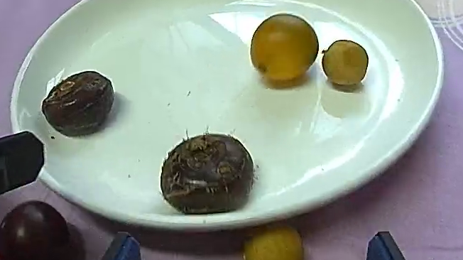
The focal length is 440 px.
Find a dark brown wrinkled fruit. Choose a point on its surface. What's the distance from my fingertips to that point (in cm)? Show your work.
Where the fingertips would meet: pixel (258, 249), depth ≈ 12.9 cm
Dark brown wrinkled fruit: pixel (207, 172), depth ≈ 18.5 cm
Ahead = object depth - fingertip depth = 18.5 - 12.9 = 5.6 cm
Right of the fingertips ≈ -2.1 cm
Down from the fingertips ≈ -1.8 cm
Total distance = √(ahead² + right² + down²) = √(5.6² + (-2.1)² + (-1.8)²) = 6.2 cm
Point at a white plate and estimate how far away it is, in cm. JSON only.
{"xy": [167, 30], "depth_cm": 30.9}
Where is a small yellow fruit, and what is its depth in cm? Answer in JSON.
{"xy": [274, 252], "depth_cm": 16.9}
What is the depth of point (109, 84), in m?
0.239
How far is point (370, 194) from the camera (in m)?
0.205
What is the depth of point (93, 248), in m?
0.196
